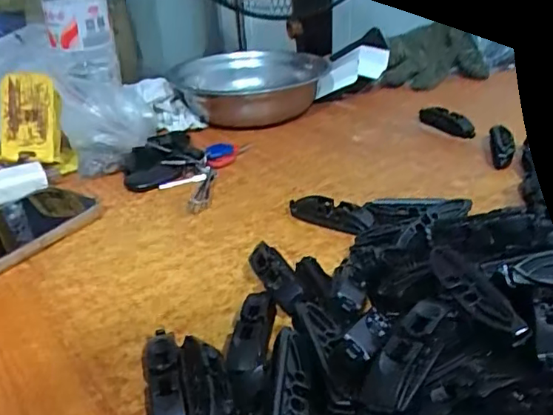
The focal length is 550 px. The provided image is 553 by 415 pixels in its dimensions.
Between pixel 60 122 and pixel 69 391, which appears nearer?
pixel 69 391

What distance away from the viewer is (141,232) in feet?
1.507

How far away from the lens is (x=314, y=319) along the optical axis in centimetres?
29.4

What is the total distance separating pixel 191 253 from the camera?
425 mm

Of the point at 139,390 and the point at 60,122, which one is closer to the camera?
the point at 139,390

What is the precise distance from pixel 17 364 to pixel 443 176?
0.379 metres

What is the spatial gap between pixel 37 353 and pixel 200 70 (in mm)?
486

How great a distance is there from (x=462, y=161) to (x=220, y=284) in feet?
0.931

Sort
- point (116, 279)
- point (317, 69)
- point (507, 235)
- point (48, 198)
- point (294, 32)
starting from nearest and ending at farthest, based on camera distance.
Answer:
point (507, 235) → point (116, 279) → point (48, 198) → point (317, 69) → point (294, 32)

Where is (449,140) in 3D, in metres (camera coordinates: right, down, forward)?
(0.183, -0.071, 0.583)

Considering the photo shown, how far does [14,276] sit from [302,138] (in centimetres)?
33.2

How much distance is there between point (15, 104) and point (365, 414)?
496mm

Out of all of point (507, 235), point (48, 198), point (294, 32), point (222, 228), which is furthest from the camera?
point (294, 32)

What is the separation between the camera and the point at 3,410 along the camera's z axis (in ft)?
0.967

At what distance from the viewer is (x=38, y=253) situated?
43.4cm

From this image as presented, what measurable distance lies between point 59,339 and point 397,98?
0.529 m

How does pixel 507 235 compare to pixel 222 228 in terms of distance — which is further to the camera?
pixel 222 228

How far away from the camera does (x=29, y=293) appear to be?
39.1 cm

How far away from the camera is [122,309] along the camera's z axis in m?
0.369

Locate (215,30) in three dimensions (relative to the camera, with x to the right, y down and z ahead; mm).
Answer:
(-178, -519, 1616)

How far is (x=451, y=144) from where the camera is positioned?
0.577m

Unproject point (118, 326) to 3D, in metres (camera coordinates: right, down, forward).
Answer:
(-0.101, 0.076, 0.353)

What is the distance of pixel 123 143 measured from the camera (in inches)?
21.75
